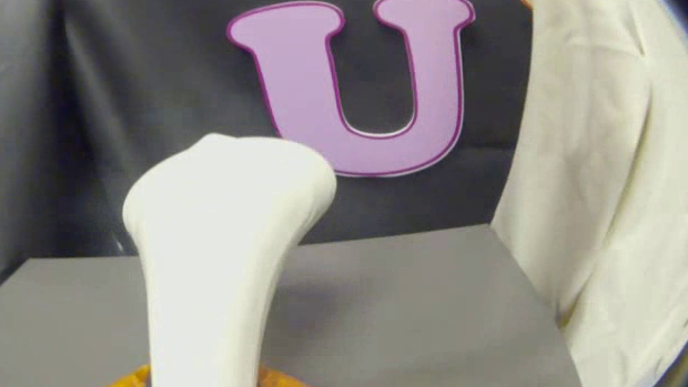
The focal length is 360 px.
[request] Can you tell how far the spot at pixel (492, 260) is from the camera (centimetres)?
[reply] approx. 31.2 cm
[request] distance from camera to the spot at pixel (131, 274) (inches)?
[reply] approx. 12.3 in
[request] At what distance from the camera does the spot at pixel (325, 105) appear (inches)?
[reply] approx. 19.4 in
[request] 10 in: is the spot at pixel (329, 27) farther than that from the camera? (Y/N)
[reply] Y
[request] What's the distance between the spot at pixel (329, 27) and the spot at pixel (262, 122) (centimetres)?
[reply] approx. 18.4 cm
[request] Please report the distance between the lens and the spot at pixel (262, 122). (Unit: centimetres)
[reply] approx. 50.3 cm
